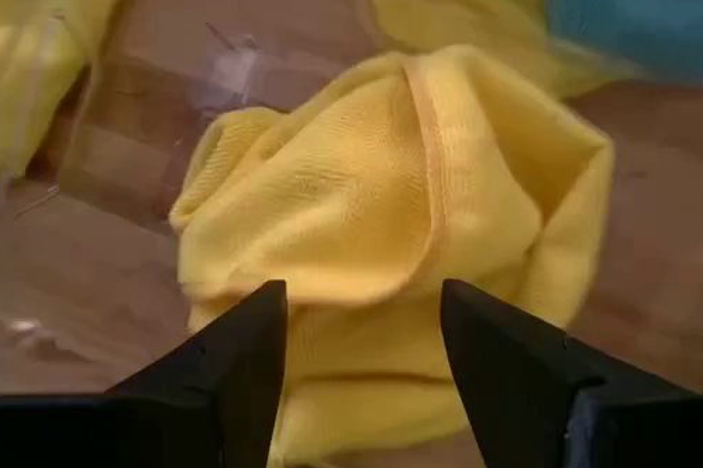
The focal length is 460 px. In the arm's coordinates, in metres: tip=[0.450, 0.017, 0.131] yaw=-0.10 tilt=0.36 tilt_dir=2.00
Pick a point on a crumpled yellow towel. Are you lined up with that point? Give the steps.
Crumpled yellow towel: at (389, 207)
Where the gripper would land: (381, 273)
Offset right in the picture ≈ 0.002 m
Offset up in the picture ≈ 0.020 m
Picture right, in the arm's axes = (cos(yaw), sin(yaw)) = (cos(-0.10), sin(-0.10)) = (0.995, -0.100)
Picture up, in the arm's axes = (-sin(yaw), cos(yaw)) = (0.100, 0.995)
Move = offset right × picture right + offset up × picture up = 0.002 × (0.995, -0.100) + 0.020 × (0.100, 0.995) = (0.004, 0.020) m
New position = tip + move = (0.450, 0.017) + (0.004, 0.020) = (0.454, 0.037) m
Length of the move = √(0.004² + 0.020²) = 0.02040 m
Lined up (within 0.02 m)? 0.02040 ≥ 0.02, so no
